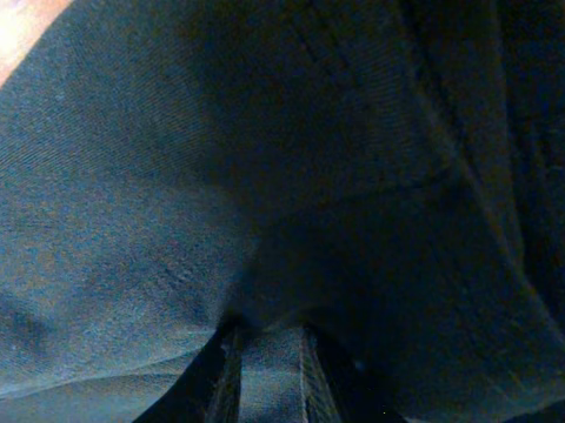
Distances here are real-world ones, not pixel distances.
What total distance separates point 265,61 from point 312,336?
0.058 m

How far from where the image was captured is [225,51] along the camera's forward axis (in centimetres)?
7.5

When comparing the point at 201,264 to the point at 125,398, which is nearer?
the point at 201,264

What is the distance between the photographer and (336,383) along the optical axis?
0.211 ft

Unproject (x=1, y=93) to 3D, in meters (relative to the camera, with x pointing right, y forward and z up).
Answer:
(-0.072, 0.096, 0.030)

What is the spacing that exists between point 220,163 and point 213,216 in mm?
13

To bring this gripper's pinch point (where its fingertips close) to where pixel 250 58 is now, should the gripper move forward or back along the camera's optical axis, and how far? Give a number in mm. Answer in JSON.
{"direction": "back", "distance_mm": 21}

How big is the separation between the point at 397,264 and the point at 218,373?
0.043 meters

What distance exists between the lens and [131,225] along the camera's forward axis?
0.098m

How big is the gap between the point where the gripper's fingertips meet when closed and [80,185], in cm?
6.6

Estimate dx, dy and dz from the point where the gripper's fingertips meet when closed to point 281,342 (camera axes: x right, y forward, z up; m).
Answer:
(0.001, 0.000, 0.002)

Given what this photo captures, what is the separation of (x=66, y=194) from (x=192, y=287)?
4.2cm

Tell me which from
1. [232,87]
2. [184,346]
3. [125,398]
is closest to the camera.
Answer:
[232,87]

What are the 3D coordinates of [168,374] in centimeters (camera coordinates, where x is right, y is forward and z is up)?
(-3.5, 11.6, -5.0)

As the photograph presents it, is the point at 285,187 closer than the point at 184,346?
Yes

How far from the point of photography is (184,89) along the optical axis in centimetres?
8.0

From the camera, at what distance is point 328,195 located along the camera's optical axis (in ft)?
0.271

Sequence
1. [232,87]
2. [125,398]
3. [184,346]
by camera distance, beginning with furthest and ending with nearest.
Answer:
[125,398] → [184,346] → [232,87]

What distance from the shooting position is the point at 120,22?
0.078 m

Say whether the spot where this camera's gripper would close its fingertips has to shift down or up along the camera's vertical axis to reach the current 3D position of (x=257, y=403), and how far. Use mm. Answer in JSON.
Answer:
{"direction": "down", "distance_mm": 19}

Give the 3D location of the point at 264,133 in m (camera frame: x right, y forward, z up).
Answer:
(-0.004, 0.080, 0.016)

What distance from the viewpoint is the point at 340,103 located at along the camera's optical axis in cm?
7.4

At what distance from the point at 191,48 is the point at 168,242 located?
46 millimetres

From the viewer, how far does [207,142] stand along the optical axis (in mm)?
84

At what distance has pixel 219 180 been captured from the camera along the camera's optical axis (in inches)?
3.42
